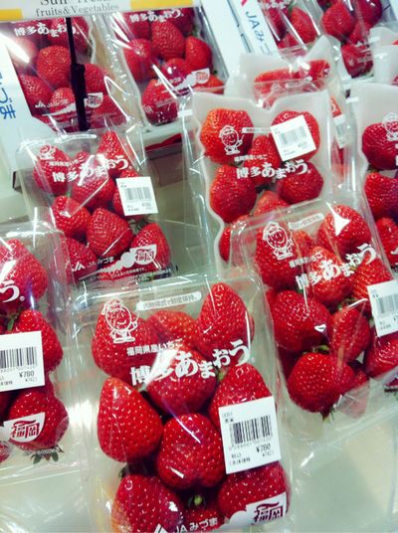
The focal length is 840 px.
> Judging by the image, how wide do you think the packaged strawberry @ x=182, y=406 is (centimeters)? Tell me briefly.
My estimate is 10.8 cm.
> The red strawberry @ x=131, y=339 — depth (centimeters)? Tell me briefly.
50.5 cm from the camera.
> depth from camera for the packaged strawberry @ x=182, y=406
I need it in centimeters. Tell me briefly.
That's 49.6 cm.
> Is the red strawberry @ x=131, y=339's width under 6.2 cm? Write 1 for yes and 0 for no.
1
